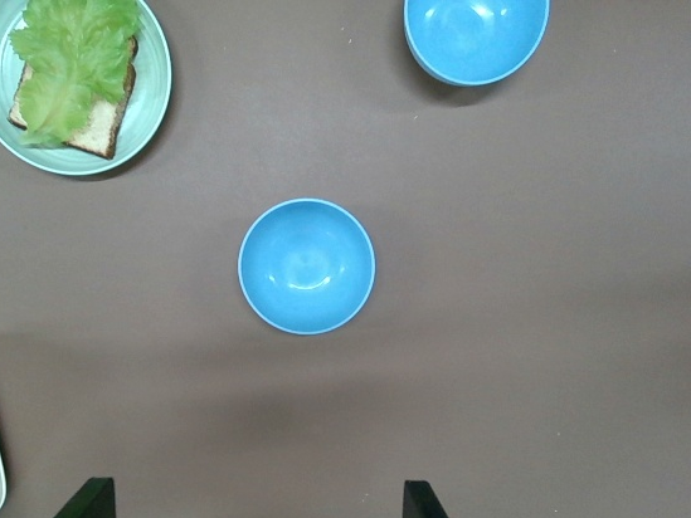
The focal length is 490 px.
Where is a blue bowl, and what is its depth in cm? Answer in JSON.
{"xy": [306, 260], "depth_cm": 52.3}
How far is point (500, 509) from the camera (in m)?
0.583
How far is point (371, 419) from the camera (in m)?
0.561
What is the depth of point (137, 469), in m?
0.569
